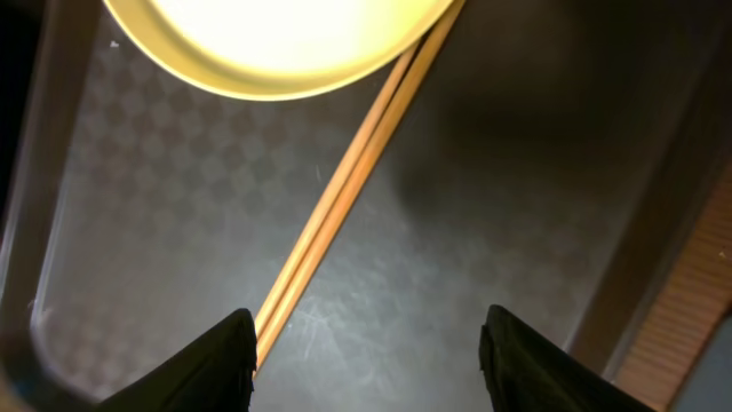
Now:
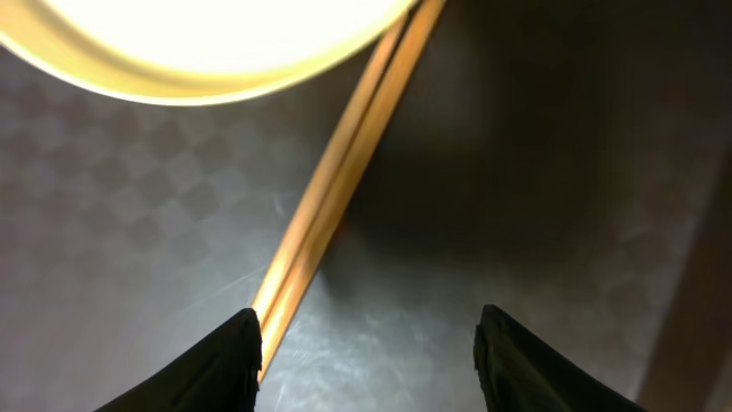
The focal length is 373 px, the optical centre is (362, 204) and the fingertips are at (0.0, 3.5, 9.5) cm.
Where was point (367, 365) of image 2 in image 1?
[375, 296]
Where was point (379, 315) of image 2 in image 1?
[386, 258]
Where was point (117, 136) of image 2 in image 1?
[207, 120]
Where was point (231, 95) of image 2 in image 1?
[290, 95]
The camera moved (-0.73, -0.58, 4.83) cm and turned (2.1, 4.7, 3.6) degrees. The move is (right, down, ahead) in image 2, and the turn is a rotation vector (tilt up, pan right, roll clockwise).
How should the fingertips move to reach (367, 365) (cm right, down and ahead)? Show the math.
In image 1: (375, 296)
Lens distortion: small
Corrected for the turn = (375, 296) rotated by (-2.1, -4.7, -3.6) degrees = (351, 311)
Parallax in y = 311 - 365 = -54 px
Pixels from centre = 311 - 204 = 107 px
Depth = (focal length · move down - pixels from centre · move ahead) / parallax = (373 · (-0.58) - 107 · 4.83) / (-54) = (-216.34 - 516.81) / (-54) = -733.15 / (-54) = 13.6 cm
Right of the camera = (x - centre x) · depth / focal length = (367 - 362) · 13.6 / 373 = 0.2 cm
Down from the camera = (y - centre y) · depth / focal length = (365 - 204) · 13.6 / 373 = 5.9 cm
From the fingertips = (right, down, depth) - fingertips = (0.2, 5.9, 13.6) - (0.0, 3.5, 9.5) = (0.2, 2.4, 4.1) cm
Would closing now pinch that exact spot? no
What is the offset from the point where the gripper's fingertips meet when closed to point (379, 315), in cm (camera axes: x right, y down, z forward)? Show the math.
In image 1: (386, 258)
Lens distortion: small
Corrected for the turn = (386, 258) rotated by (-2.1, -4.7, -3.6) degrees = (359, 271)
Parallax in y = 271 - 315 = -44 px
Pixels from centre = 271 - 204 = 67 px
Depth = (focal length · move down - pixels from centre · move ahead) / parallax = (373 · (-0.58) - 67 · 4.83) / (-44) = (-216.34 - 323.61) / (-44) = -539.95 / (-44) = 12.3 cm
Right of the camera = (x - centre x) · depth / focal length = (379 - 362) · 12.3 / 373 = 0.6 cm
Down from the camera = (y - centre y) · depth / focal length = (315 - 204) · 12.3 / 373 = 3.7 cm
From the fingertips = (right, down, depth) - fingertips = (0.6, 3.7, 12.3) - (0.0, 3.5, 9.5) = (0.6, 0.2, 2.8) cm
Would closing now pinch that exact spot? no
